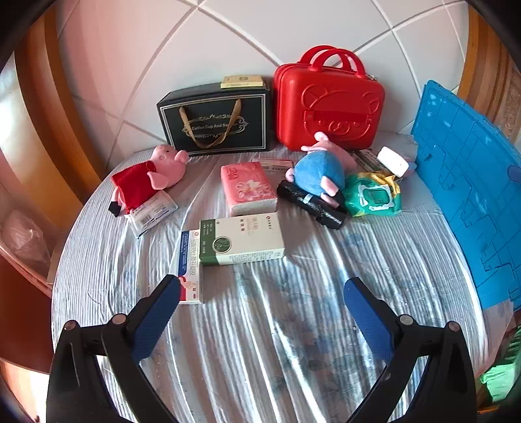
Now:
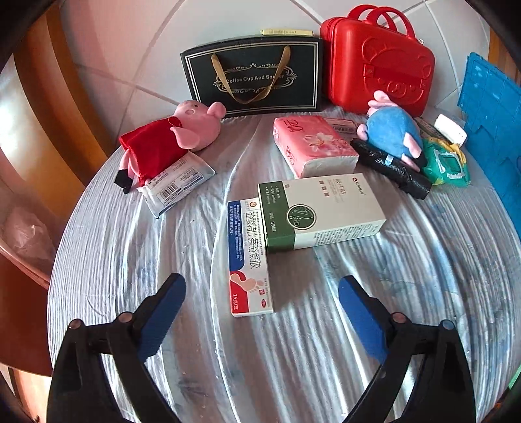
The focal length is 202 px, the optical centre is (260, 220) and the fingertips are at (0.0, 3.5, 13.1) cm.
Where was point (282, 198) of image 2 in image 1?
[212, 232]
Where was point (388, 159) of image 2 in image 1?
[306, 198]
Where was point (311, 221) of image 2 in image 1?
[228, 248]
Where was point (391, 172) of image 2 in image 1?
[309, 208]
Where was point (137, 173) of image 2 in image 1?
[124, 204]
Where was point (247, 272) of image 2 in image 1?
[187, 277]
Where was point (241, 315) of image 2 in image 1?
[183, 302]
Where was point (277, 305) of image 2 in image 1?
[206, 299]
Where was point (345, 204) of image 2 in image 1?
[255, 236]
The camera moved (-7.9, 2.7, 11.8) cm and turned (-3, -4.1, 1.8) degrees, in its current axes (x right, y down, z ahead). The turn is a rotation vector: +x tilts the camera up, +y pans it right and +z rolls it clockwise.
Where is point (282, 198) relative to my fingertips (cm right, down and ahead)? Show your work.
Match in image 1: (212, 232)
Lens distortion: small
Corrected for the turn = (212, 232) rotated by (3, 4.1, -1.8) degrees = (227, 223)
Shift in x = 227 - 282 = -55 px
Pixels from centre = 227 - 260 = -33 px
Depth = (focal length * move right - pixels from centre * move ahead) / shift = (202 * (-7.9) - (-33) * 11.8) / (-55) = (-1595.8 - (-389.4)) / (-55) = -1206.4 / (-55) = 21.9 cm
Right of the camera = (x - centre x) * depth / focal length = (282 - 260) * 21.9 / 202 = 2.4 cm
Down from the camera = (y - centre y) * depth / focal length = (198 - 220) * 21.9 / 202 = -2.4 cm
From the fingertips = (right, down, depth) - fingertips = (2.4, -2.4, 21.9) - (0.0, 3.5, 13.1) = (2.4, -5.9, 8.8) cm
Would the fingertips close on that exact spot? no
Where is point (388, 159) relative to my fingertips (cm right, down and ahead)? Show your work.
Match in image 1: (306, 198)
Lens distortion: too large to triangulate
Depth by eye ~ 25.0 cm
Right of the camera ~ 19.4 cm
Down from the camera ~ -9.3 cm
From the fingertips = (right, down, depth) - fingertips = (19.4, -9.3, 25.0) - (0.0, 3.5, 13.1) = (19.4, -12.8, 11.9) cm
Would the fingertips close on that exact spot? no
